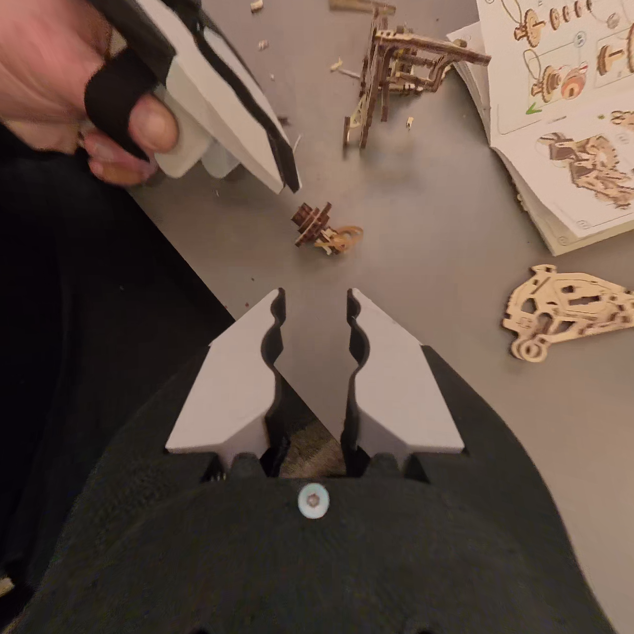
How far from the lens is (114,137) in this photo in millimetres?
137

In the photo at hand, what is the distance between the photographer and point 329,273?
0.189 metres

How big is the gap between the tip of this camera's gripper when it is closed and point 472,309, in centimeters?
10.5

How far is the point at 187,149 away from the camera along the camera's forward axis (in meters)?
0.142

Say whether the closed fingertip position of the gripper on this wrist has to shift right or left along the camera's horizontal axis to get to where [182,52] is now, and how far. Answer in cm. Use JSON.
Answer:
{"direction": "left", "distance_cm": 5.8}

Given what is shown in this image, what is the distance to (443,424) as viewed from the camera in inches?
2.67

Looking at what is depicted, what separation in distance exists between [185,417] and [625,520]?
0.785 ft

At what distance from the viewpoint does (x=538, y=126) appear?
0.180m

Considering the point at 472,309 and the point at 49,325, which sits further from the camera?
the point at 49,325

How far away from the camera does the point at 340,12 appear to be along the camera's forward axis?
213 mm

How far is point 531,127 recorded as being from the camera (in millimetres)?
181

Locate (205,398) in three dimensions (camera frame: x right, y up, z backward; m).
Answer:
(-0.031, -0.023, -0.074)

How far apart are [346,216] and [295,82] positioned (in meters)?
0.120

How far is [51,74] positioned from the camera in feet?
0.402

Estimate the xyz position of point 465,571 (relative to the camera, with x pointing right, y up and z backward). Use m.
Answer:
(0.023, -0.040, -0.041)

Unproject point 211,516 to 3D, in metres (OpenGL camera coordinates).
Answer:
(-0.019, -0.035, -0.047)

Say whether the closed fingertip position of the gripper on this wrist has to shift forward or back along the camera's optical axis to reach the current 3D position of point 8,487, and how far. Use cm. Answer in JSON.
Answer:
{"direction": "forward", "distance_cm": 4.1}

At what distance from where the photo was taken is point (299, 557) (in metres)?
0.043

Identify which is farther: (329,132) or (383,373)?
(329,132)

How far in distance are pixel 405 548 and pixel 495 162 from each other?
230mm

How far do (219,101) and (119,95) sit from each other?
0.155 feet

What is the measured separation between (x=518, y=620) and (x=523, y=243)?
19.8 centimetres

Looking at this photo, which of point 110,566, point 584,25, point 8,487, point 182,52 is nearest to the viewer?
point 110,566

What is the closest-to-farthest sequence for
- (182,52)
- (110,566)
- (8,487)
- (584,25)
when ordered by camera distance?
1. (110,566)
2. (182,52)
3. (584,25)
4. (8,487)

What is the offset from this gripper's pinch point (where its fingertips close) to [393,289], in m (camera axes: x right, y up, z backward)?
(0.052, 0.004, -0.030)

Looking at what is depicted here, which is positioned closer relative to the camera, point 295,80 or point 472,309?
point 472,309

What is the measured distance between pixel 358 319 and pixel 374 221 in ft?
0.365
